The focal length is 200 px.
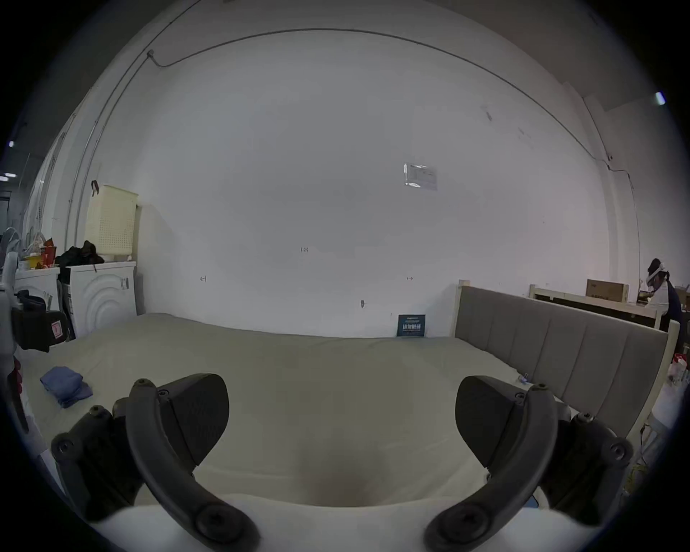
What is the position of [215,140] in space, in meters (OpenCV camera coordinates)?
(-0.865, -0.911, 0.986)

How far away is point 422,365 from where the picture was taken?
753mm

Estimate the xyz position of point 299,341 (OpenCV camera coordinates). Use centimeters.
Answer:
(-22.6, 32.7, 97.4)

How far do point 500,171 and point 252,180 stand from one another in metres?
1.787

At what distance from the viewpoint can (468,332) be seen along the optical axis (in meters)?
0.947

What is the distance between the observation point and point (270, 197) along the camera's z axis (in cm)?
106.0

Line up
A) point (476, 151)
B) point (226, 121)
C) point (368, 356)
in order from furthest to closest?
point (476, 151)
point (226, 121)
point (368, 356)

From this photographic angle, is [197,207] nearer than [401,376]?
No

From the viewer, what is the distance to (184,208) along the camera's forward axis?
1.016 m

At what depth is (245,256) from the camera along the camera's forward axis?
107.5 cm

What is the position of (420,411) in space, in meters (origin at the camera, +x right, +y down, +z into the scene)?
(0.209, 0.376, 0.465)

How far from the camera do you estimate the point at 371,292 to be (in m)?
1.145

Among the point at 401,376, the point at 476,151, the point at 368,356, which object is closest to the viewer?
the point at 401,376

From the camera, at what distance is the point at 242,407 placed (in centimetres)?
43.3

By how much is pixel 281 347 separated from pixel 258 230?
2.129 ft

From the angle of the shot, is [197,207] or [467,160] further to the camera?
[467,160]

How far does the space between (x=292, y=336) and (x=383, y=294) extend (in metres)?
0.558

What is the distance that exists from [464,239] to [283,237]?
111.2 centimetres

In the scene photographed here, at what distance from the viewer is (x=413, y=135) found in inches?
42.88

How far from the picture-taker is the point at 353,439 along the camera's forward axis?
0.374 meters

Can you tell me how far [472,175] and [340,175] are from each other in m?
0.926

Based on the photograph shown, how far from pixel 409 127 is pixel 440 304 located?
46.63 inches

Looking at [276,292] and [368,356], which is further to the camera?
[276,292]
